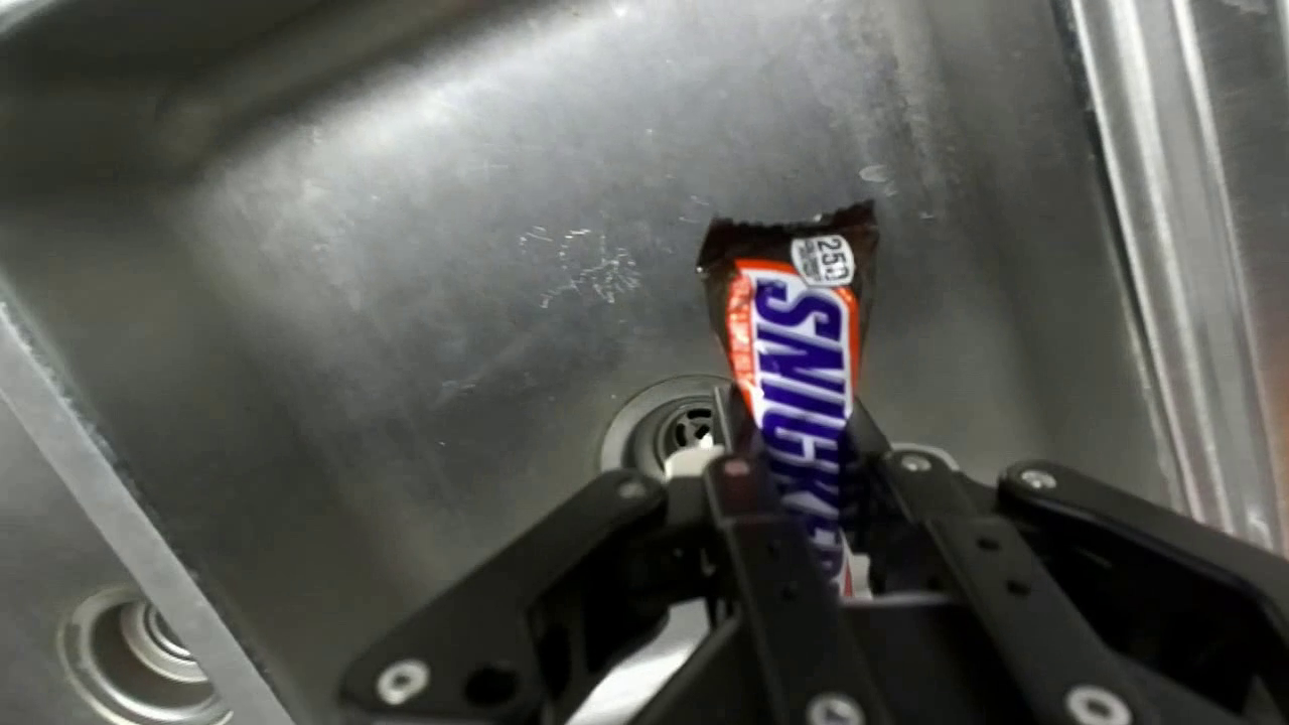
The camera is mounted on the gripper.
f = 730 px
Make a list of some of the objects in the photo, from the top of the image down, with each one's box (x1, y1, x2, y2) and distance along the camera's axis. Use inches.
1. stainless steel sink: [0, 0, 1202, 723], 15.0 in
2. metal sink drain: [600, 375, 728, 479], 16.2 in

